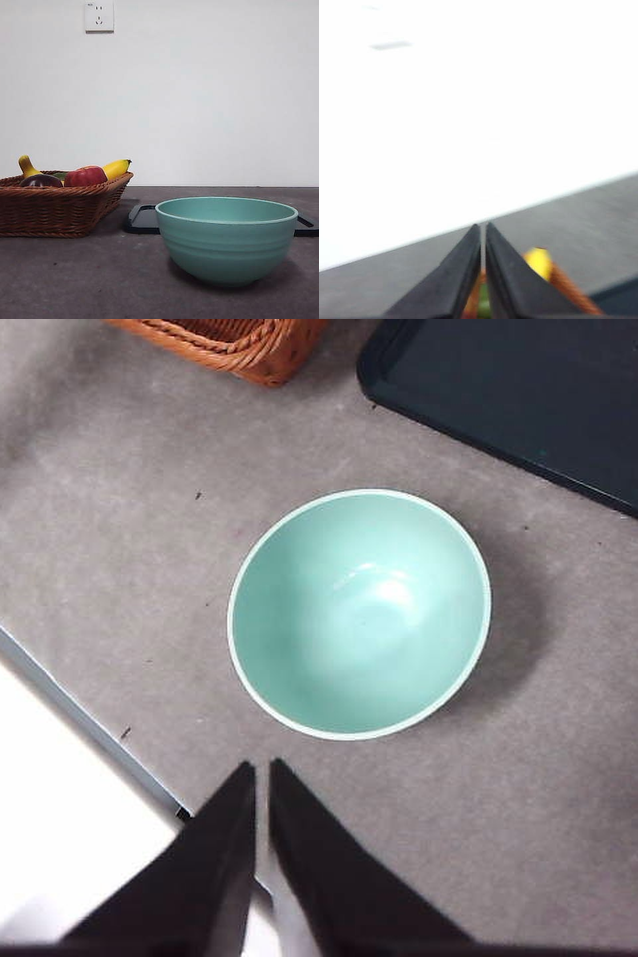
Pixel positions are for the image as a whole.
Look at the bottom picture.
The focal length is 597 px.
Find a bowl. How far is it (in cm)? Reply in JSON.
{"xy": [362, 614], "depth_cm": 31.7}
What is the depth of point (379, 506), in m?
0.28
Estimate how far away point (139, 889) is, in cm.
7.6
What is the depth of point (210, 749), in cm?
33.7
